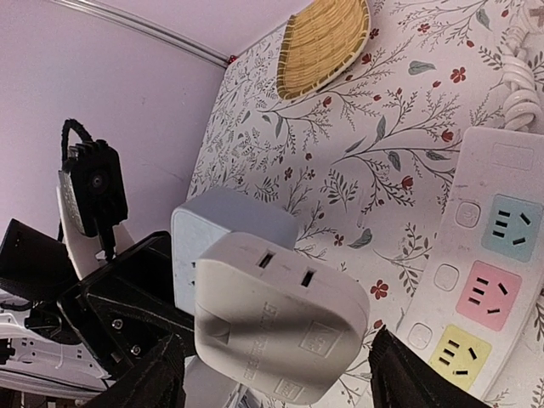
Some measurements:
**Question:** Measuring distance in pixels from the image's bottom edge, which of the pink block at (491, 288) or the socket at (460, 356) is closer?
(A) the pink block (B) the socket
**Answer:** (B)

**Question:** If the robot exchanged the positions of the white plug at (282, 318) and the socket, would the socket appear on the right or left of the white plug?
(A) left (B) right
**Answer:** (A)

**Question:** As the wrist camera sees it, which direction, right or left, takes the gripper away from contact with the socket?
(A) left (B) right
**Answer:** (A)

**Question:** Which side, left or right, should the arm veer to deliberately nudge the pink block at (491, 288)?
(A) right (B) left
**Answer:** (A)

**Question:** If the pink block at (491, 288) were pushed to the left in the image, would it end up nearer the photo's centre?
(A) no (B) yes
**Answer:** (B)

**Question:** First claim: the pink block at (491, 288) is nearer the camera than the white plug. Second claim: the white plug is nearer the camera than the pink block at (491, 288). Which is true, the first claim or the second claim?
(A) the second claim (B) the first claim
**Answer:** (A)

